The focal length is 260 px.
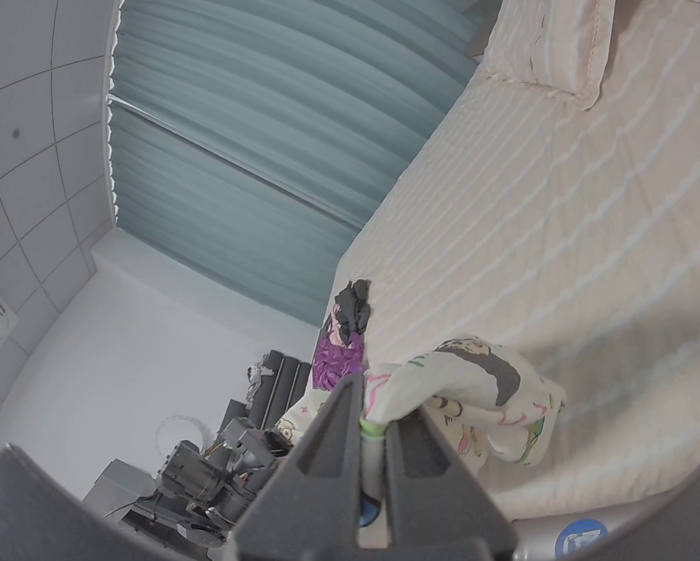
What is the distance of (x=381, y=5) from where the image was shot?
0.936m

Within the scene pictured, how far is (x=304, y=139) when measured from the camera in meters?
1.578

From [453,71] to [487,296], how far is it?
4.790 ft

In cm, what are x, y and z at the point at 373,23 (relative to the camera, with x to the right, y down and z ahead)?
(11.4, -140.2, 101.4)

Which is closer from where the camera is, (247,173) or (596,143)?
(596,143)

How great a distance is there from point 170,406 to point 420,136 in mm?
3195

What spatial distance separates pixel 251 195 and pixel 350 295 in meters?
1.398

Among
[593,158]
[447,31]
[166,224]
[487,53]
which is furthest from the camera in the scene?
[166,224]

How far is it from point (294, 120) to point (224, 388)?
2.625m

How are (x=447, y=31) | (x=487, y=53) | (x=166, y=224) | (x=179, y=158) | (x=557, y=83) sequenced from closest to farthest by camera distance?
(x=557, y=83)
(x=487, y=53)
(x=447, y=31)
(x=179, y=158)
(x=166, y=224)

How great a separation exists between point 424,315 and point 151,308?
10.127ft

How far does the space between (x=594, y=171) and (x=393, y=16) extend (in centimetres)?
146.2

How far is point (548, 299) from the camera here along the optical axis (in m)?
0.320

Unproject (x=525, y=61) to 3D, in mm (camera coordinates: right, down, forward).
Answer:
(451, -544, 432)

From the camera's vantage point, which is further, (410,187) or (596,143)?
(410,187)

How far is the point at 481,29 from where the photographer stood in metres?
0.915

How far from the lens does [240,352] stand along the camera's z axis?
9.334 ft

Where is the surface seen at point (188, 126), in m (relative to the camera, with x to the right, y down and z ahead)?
(-1.235, -1.097, 1.554)

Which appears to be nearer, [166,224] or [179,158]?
[179,158]

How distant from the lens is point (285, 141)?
5.263 ft

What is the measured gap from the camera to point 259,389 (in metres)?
2.452

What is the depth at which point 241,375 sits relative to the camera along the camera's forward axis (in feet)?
8.952

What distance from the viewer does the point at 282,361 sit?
2744 mm
